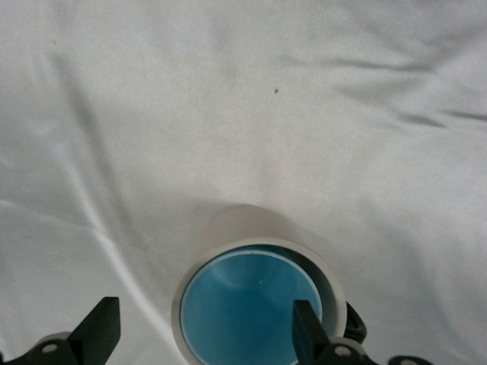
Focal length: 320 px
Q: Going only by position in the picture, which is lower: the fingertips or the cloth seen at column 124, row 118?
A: the fingertips
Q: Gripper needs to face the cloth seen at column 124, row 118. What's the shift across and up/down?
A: 3 in to the left and 4 in up
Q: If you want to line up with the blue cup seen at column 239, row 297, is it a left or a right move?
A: right
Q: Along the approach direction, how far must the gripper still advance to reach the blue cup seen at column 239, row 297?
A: 3 in
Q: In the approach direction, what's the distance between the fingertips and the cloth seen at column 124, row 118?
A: 3 in
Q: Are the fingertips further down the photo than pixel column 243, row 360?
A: no
